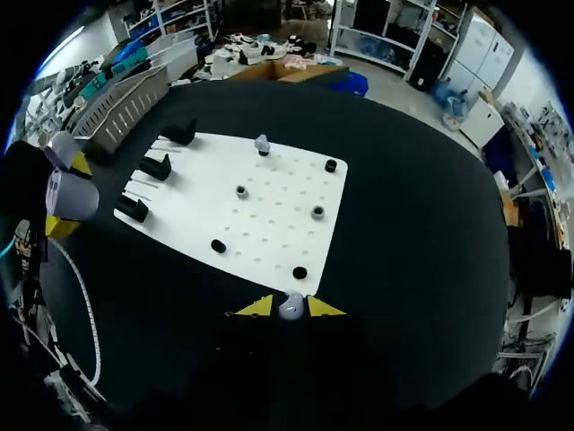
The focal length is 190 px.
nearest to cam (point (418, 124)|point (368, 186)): point (368, 186)
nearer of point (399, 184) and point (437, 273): point (437, 273)
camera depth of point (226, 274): 6.8 inches
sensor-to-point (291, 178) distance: 7.9 inches
